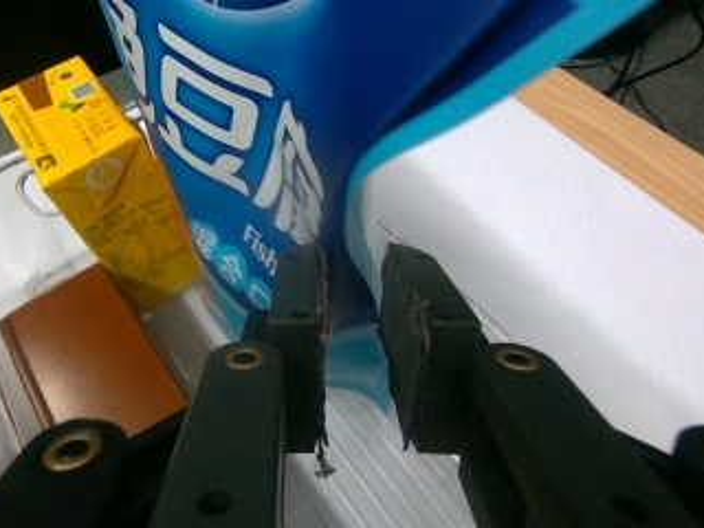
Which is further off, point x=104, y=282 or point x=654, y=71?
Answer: point x=654, y=71
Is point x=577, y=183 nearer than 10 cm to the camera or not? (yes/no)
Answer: no
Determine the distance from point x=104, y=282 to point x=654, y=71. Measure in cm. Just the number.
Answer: 157.1
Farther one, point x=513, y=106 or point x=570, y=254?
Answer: point x=513, y=106
